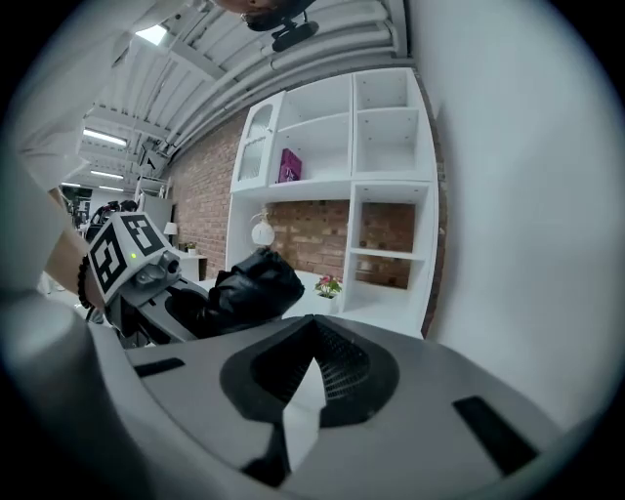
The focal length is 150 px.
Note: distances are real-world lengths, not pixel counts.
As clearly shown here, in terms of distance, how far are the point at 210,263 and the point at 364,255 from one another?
1.58 m

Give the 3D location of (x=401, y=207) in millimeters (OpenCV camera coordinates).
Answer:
(489, -219, 743)

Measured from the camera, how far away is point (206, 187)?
149.5 cm

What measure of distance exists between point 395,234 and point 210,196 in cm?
186.9

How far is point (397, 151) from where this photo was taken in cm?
67.3

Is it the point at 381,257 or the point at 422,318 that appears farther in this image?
the point at 381,257

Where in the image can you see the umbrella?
(252,285)

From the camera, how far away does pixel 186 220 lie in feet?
5.65

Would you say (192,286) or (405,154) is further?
(405,154)

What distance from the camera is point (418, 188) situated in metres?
0.46

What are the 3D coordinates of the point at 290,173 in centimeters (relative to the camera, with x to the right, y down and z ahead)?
(-14.0, -42.7, 80.2)

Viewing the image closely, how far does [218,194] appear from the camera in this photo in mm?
1386

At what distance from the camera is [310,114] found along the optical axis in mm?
848

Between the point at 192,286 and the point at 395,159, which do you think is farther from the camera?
the point at 395,159

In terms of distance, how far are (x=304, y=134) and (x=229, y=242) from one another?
79.2 cm

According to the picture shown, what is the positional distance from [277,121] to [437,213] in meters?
0.91

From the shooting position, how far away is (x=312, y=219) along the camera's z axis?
96.6 cm

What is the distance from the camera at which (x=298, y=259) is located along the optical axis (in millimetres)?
1011
